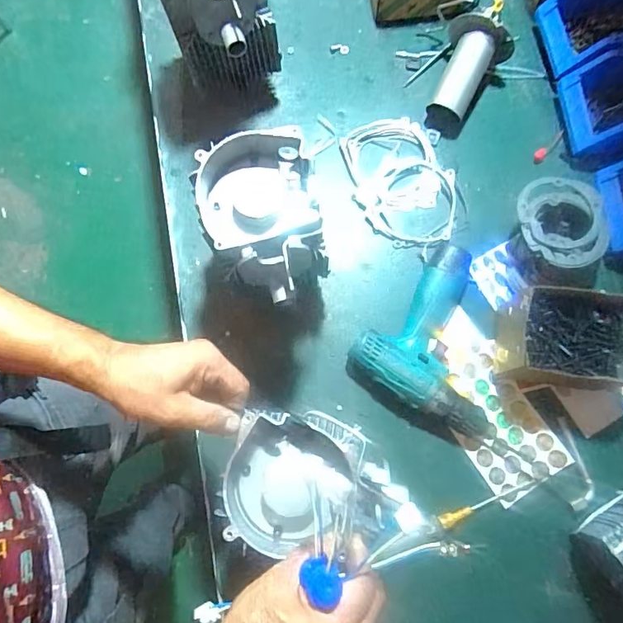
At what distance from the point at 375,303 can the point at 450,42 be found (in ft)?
1.34

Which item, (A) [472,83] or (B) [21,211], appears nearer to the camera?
(A) [472,83]

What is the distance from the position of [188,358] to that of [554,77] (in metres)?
0.66

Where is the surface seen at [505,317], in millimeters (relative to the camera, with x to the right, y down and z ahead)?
(243, 8, 597)

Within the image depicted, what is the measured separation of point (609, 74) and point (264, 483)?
686mm

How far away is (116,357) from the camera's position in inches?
15.00

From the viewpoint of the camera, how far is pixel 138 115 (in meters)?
1.52

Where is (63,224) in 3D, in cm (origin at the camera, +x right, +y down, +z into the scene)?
(-76.6, -26.6, 147.0)

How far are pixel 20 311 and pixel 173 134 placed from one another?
1.406ft

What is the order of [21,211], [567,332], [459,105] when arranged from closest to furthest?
[567,332], [459,105], [21,211]

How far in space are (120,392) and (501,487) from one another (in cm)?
46.0

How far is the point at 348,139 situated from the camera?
2.269 ft

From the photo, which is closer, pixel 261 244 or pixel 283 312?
pixel 261 244

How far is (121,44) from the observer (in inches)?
60.98

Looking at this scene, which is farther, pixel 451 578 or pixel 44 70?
pixel 44 70

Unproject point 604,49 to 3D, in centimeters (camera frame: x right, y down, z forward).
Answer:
(39.2, -35.0, 65.3)

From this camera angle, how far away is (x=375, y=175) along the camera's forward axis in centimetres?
68.9

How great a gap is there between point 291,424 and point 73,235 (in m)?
1.33

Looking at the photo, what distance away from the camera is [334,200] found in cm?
67.2

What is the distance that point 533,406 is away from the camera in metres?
0.60

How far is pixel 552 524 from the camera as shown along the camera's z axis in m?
0.57

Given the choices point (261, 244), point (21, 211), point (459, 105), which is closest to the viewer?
point (261, 244)

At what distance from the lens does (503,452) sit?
0.59 m
